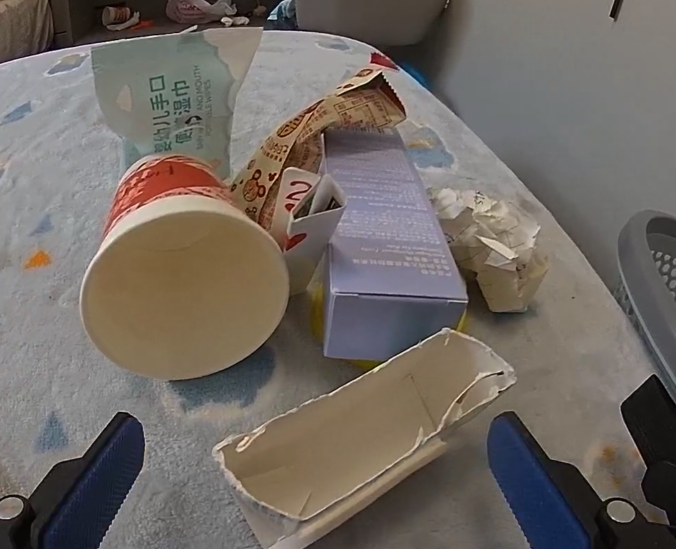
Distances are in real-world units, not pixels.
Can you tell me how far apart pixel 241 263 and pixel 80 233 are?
0.130 meters

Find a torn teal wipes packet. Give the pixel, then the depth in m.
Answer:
[168,107], 0.158 m

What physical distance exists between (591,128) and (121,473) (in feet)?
2.348

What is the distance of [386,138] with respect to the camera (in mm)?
222

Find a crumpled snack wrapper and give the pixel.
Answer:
(335, 128)

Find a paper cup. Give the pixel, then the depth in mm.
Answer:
[182,288], 130 mm

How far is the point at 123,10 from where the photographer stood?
1.085 metres

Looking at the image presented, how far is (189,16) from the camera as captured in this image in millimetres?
1070

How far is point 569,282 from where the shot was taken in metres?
0.238

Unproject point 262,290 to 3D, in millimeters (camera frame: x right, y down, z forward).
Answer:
(-25, 5, 142)

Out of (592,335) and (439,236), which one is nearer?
(439,236)

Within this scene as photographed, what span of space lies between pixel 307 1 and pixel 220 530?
38.10 inches

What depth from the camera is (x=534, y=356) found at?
19.0cm

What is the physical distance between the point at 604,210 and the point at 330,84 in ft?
1.489

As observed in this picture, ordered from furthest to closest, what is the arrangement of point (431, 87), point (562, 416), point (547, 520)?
point (431, 87)
point (562, 416)
point (547, 520)

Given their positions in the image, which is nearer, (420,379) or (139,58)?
(420,379)

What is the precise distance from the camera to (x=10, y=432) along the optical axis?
0.392 ft

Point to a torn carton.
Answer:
[369,454]

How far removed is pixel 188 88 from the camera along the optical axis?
15.8cm

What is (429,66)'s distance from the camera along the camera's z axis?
1.007 meters

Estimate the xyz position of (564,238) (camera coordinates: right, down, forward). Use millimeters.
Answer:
(160, -28, 272)

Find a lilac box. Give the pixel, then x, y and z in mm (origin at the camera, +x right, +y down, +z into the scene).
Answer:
(383, 225), at (17, -18, 155)
